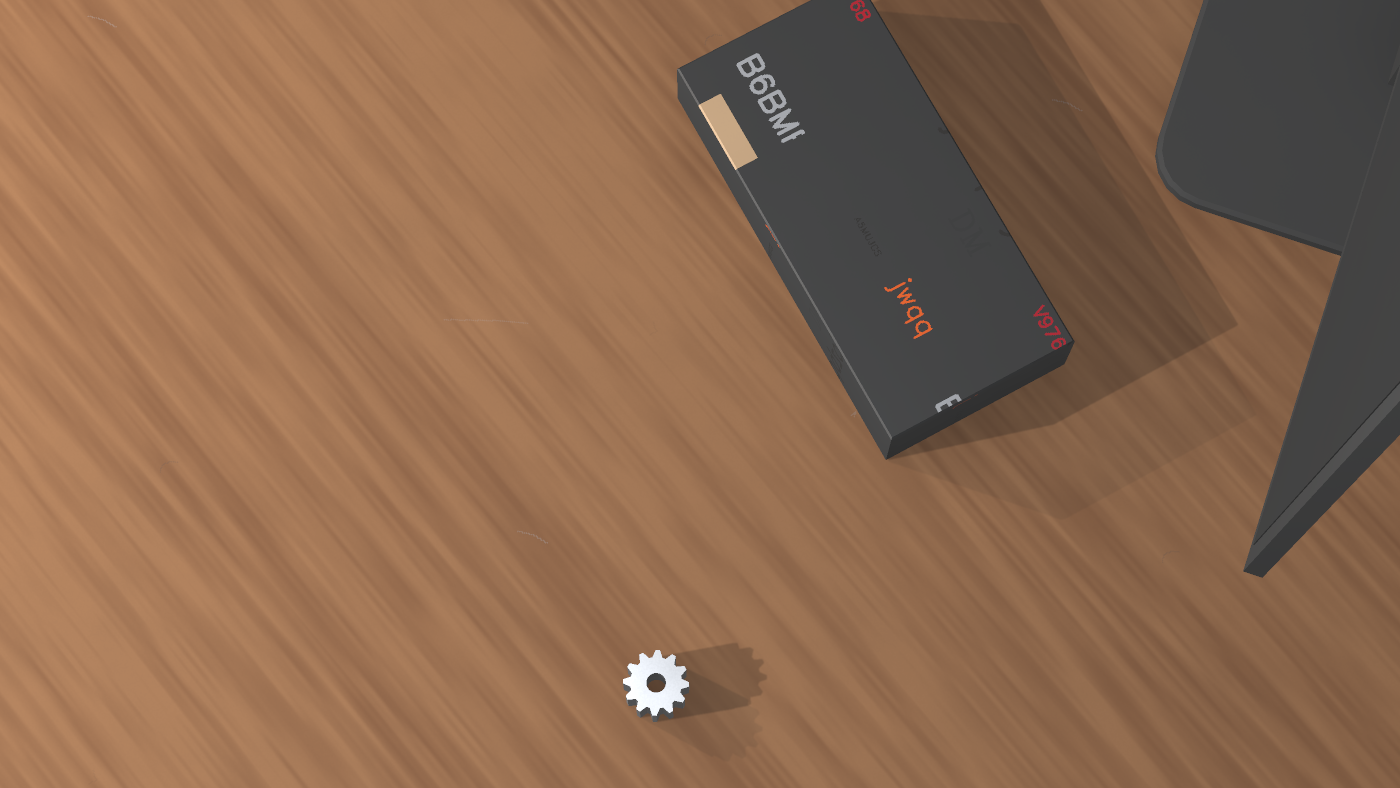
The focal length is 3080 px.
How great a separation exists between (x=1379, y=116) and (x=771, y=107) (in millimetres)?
278

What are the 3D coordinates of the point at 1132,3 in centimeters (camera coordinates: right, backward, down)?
(19.9, -141.8, -18.0)

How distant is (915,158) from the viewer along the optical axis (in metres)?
1.36

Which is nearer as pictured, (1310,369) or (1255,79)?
(1310,369)

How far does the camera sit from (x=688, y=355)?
1.38 metres

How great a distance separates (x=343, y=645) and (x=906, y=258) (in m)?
0.30

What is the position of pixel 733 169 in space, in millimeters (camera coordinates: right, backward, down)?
(15, -1360, -99)

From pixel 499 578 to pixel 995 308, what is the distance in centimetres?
24.7

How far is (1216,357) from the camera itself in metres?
1.38

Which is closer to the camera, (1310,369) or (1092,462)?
(1310,369)

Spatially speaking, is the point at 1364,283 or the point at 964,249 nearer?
the point at 1364,283

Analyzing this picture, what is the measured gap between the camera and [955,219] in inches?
53.15

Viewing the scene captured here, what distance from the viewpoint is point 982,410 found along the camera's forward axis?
137.1 cm

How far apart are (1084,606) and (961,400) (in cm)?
10.8

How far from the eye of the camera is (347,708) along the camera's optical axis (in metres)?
1.34

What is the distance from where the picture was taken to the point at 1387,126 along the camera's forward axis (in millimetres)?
1243

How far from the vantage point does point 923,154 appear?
135.7 centimetres
